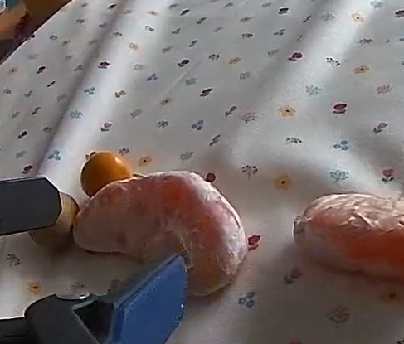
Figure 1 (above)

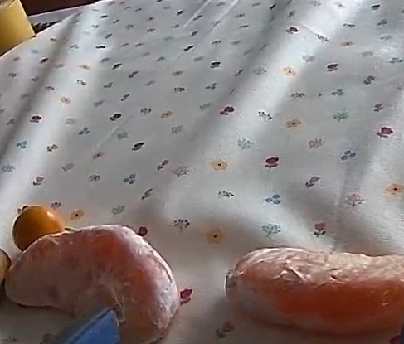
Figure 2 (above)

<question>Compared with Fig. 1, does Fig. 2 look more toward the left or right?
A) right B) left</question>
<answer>A) right</answer>
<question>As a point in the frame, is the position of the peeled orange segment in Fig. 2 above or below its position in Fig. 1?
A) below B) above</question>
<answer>A) below</answer>
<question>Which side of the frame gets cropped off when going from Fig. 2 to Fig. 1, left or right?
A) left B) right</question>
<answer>B) right</answer>
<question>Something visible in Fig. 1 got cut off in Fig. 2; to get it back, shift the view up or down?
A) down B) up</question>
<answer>A) down</answer>
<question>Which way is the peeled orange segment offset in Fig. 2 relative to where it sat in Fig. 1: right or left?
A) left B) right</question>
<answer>A) left</answer>
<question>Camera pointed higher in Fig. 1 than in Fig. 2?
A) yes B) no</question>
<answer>B) no</answer>
